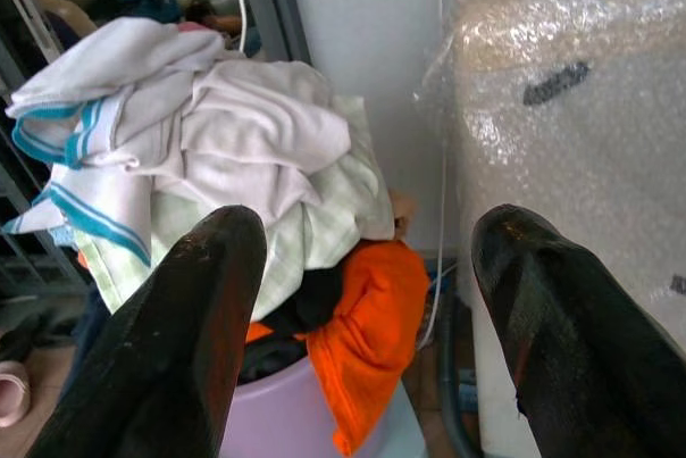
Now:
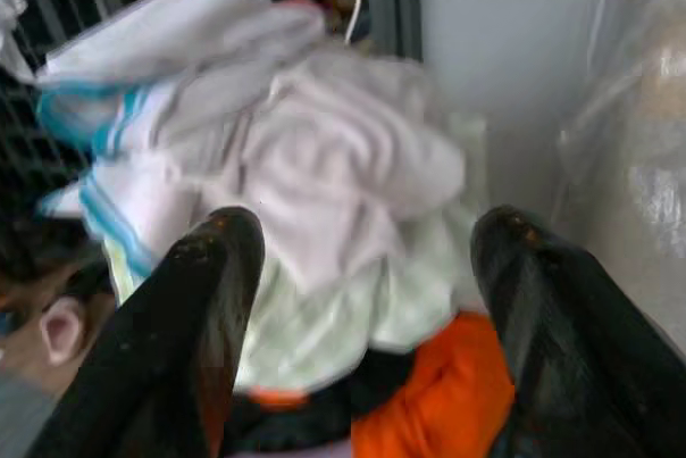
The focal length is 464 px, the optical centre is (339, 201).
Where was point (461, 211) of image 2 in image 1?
[352, 162]
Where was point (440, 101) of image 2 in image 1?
[324, 87]
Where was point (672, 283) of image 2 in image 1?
[508, 186]
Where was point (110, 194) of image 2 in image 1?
[79, 195]
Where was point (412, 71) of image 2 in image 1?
[298, 66]
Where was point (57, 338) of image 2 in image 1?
[0, 404]
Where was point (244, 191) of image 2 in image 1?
[188, 170]
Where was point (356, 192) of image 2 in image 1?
[272, 159]
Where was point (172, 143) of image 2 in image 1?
[127, 143]
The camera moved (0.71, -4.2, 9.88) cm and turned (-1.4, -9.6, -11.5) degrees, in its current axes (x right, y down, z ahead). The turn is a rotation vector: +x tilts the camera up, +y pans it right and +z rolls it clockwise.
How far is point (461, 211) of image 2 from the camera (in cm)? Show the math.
Same point in image 1: (352, 162)
Lens distortion: small
Corrected for the turn = (352, 162) rotated by (1.4, 9.6, 11.5) degrees = (439, 161)
Parallax in y = 161 - 211 = -50 px
Pixels from centre = 161 - 201 = -40 px
Depth = (focal length * move down - pixels from centre * move ahead) / parallax = (464 * (-4.2) - (-40) * 9.88) / (-50) = (-1948.8 - (-395.2)) / (-50) = -1553.6 / (-50) = 31.1 cm
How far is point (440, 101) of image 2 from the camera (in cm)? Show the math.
Same point in image 1: (324, 87)
Lens distortion: small
Corrected for the turn = (324, 87) rotated by (1.4, 9.6, 11.5) degrees = (427, 81)
Parallax in y = 81 - 101 = -20 px
Pixels from centre = 81 - 201 = -120 px
Depth = (focal length * move down - pixels from centre * move ahead) / parallax = (464 * (-4.2) - (-120) * 9.88) / (-20) = (-1948.8 - (-1185.6)) / (-20) = -763.2 / (-20) = 38.2 cm
